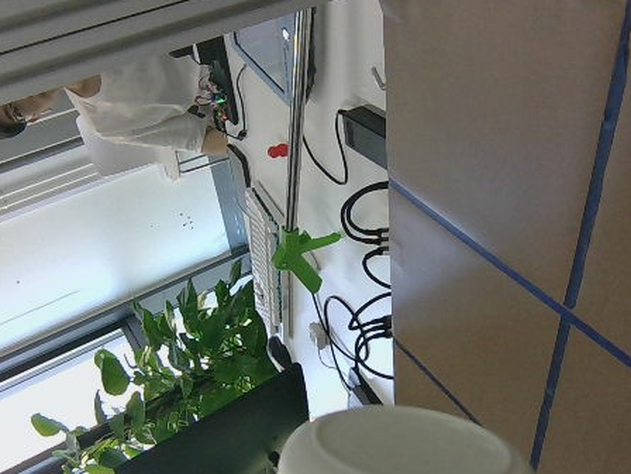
From the viewpoint of this photo, the spot at pixel (x=573, y=44) is 41 cm away.
Measured from the camera, the farther of the spot at pixel (x=461, y=426) and the spot at pixel (x=337, y=347) is the spot at pixel (x=337, y=347).
The Euclidean distance from the spot at pixel (x=337, y=347) to the spot at pixel (x=417, y=288) measures 56 cm.
For the spot at pixel (x=590, y=99) versus the spot at pixel (x=378, y=412), closer to the camera is the spot at pixel (x=378, y=412).
The distance between the lens and the spot at pixel (x=202, y=423) is 96 cm.
The spot at pixel (x=417, y=288) lies at roughly 72 cm from the camera.
